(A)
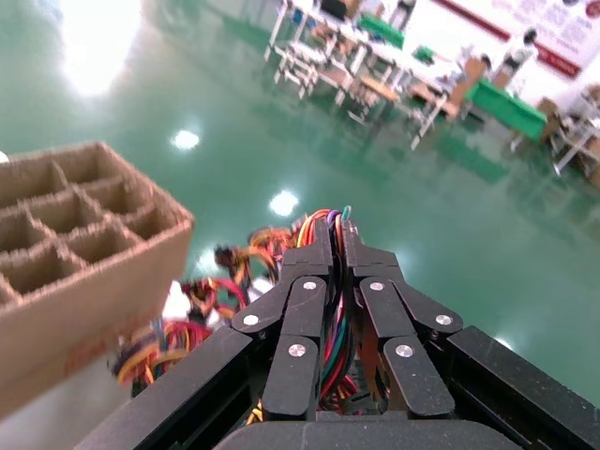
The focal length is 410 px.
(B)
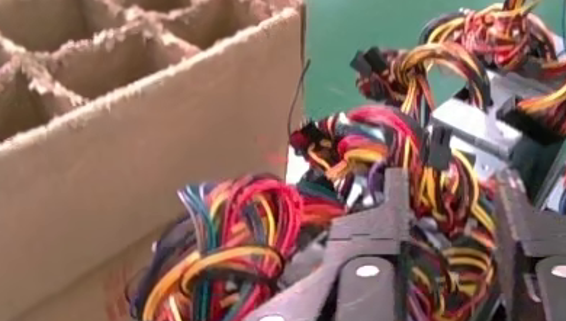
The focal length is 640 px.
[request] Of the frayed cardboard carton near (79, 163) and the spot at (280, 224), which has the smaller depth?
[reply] spot at (280, 224)
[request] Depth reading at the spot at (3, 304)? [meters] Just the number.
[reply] 0.47
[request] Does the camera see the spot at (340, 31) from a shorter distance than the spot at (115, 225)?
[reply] no
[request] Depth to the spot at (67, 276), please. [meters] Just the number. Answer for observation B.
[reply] 0.50
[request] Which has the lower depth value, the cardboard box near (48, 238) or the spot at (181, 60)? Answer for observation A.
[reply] cardboard box near (48, 238)
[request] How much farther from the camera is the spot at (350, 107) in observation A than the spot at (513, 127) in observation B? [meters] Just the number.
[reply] 4.20
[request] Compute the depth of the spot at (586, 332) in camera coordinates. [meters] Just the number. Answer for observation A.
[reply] 2.86
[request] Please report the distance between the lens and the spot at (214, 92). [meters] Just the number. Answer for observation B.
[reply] 0.50
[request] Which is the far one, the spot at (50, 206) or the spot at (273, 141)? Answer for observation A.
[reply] spot at (273, 141)
